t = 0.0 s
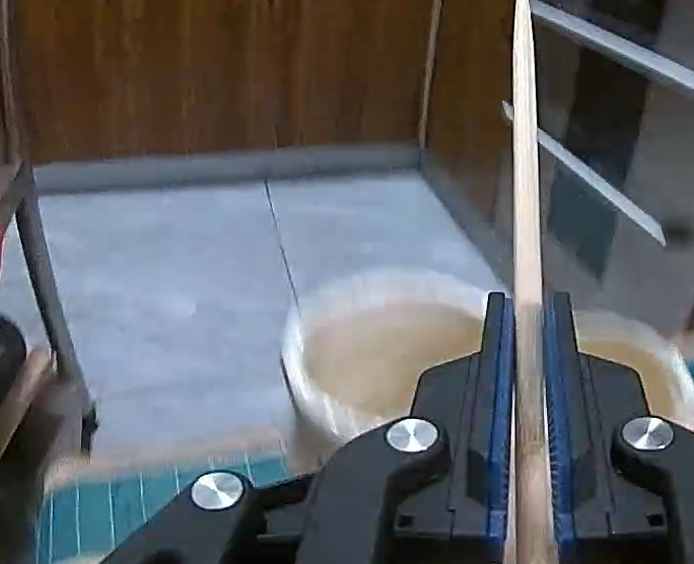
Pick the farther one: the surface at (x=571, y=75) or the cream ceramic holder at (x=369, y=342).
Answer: That would be the surface at (x=571, y=75).
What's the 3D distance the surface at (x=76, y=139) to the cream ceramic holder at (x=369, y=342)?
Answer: Around 1.49 metres.
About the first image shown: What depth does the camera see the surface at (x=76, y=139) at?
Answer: The camera is 1.49 metres from the surface at (x=76, y=139).
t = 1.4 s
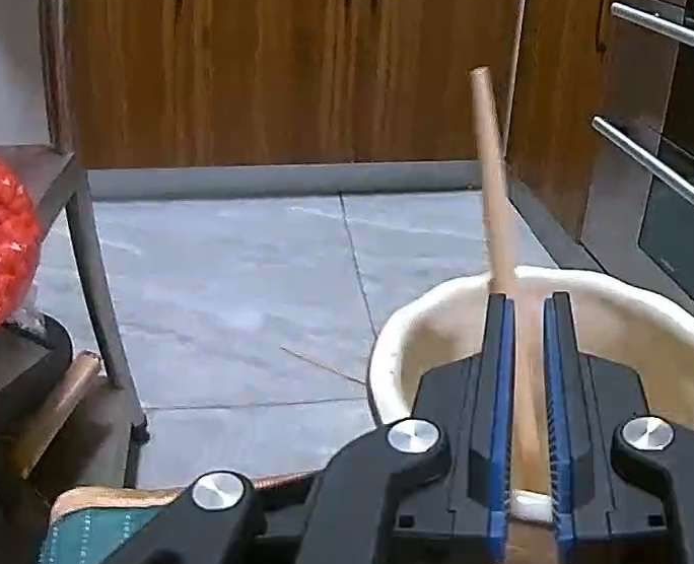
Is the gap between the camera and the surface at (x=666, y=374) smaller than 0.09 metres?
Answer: no
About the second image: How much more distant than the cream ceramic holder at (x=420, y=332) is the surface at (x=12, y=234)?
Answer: 0.33 metres more distance.
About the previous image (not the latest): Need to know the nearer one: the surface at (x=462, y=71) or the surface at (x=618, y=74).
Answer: The surface at (x=618, y=74), by the look of it.
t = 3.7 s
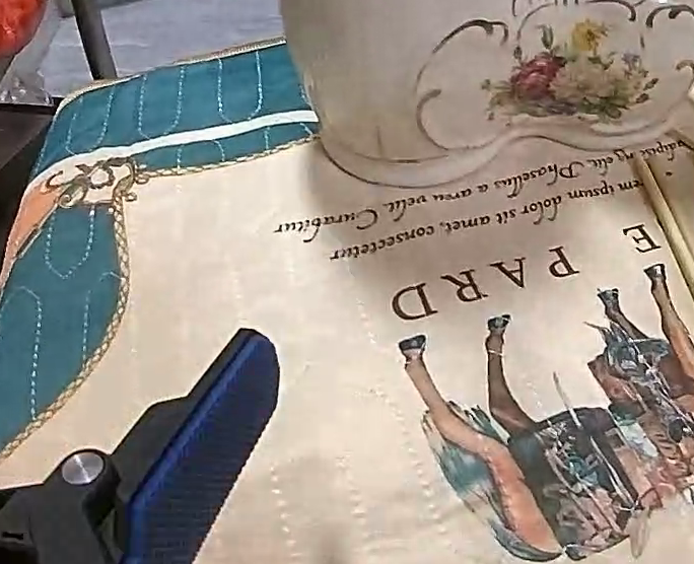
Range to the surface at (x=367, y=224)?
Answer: 0.22 metres, roughly.
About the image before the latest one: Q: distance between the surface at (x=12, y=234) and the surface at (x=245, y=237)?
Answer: It's about 0.99 metres.
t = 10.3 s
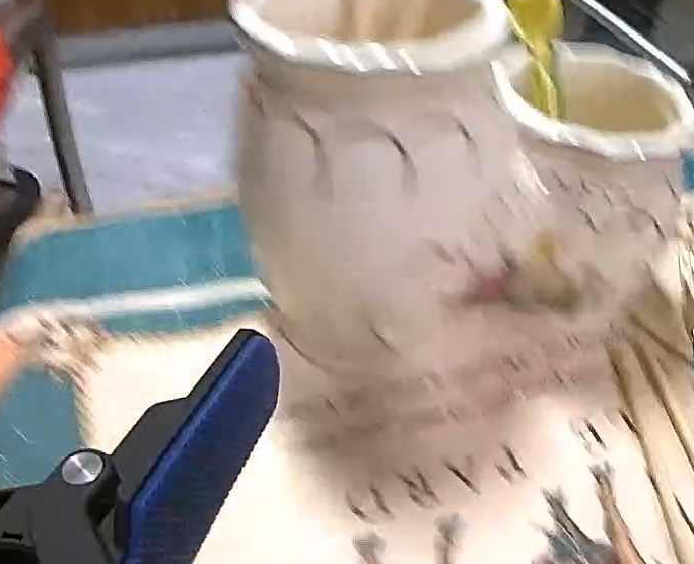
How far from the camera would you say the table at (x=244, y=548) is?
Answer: 0.19 metres or so.
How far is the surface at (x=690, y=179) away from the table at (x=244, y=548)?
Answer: Close to 0.31 metres.
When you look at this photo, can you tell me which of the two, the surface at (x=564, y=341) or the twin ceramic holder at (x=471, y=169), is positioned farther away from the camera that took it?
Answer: I think the surface at (x=564, y=341).
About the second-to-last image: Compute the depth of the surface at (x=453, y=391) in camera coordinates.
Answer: The camera is 0.18 metres from the surface at (x=453, y=391).
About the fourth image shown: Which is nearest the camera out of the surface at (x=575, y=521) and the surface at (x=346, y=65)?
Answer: Looks like the surface at (x=346, y=65).
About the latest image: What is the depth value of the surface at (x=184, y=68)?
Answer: 1.51 metres from the camera.
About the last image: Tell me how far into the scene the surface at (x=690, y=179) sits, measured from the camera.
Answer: That's 0.32 metres.
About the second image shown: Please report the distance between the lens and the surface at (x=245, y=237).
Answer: I'd say 1.46 metres.
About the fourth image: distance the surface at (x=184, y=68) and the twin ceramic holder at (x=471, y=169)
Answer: Roughly 1.50 metres.
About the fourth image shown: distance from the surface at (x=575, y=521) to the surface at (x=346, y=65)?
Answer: ~0.16 metres
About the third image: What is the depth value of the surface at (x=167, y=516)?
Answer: I'd estimate 0.08 metres.
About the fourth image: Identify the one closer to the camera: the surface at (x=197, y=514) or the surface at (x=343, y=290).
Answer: The surface at (x=197, y=514).
